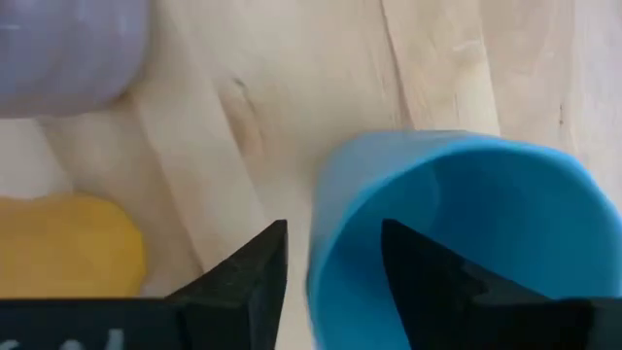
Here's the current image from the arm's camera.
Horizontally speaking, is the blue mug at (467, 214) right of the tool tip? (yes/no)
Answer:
Yes.
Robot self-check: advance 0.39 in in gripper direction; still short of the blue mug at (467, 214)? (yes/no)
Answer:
Yes.
